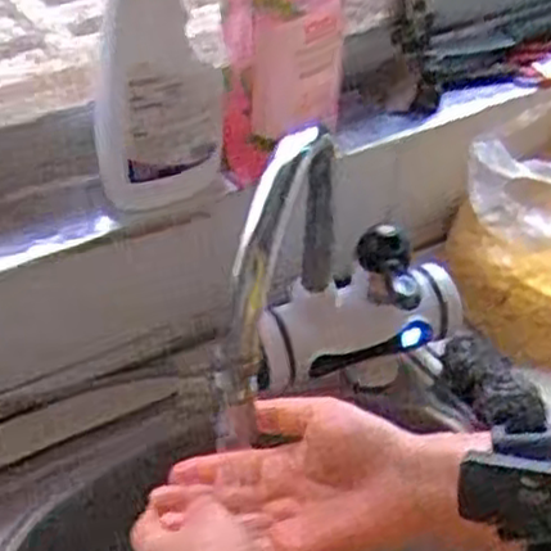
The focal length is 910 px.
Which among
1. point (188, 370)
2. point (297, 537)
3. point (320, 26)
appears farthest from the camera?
point (188, 370)

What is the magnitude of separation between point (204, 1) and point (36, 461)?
37.0cm

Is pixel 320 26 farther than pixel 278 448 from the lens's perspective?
Yes

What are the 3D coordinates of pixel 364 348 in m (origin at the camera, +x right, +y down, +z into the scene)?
(0.068, 0.056, 0.711)

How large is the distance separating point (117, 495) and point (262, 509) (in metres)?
0.20

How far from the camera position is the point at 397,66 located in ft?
2.67

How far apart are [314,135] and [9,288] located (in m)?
0.26

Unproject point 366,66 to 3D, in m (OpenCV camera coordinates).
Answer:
(0.080, -0.184, 0.793)

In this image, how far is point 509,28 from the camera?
2.894ft

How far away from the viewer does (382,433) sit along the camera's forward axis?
517 millimetres

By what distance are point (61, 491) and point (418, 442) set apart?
29.5cm

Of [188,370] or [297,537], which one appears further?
[188,370]

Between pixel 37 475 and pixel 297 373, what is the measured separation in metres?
0.21

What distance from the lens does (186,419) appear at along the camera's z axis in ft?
2.36

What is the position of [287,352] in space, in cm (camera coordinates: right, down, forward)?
(0.8, 5.6, 67.6)

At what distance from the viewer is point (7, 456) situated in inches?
27.11

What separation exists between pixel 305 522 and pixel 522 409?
0.25 meters

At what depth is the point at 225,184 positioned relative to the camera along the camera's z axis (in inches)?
28.19

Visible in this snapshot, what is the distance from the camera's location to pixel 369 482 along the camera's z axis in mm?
509

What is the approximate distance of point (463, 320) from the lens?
0.78 metres

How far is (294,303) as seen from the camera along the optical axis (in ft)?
2.20

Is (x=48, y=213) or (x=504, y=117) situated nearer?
(x=48, y=213)

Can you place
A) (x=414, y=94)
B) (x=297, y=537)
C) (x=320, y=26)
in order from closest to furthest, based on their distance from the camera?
(x=297, y=537)
(x=320, y=26)
(x=414, y=94)
